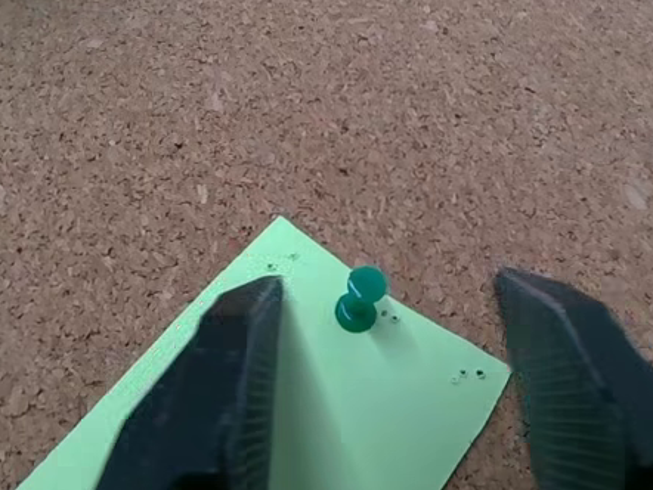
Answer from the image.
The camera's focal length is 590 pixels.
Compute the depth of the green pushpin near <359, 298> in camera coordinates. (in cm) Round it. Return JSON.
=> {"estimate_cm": 10}
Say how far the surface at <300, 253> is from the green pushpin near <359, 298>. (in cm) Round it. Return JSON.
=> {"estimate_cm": 2}
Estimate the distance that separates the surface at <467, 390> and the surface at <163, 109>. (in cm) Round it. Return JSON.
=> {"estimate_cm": 9}
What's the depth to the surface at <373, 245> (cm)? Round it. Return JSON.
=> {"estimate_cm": 12}
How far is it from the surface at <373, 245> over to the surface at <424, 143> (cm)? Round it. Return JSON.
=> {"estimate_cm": 3}
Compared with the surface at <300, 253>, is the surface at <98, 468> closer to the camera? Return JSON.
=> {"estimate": true}
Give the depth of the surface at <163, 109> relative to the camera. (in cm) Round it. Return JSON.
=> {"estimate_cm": 13}
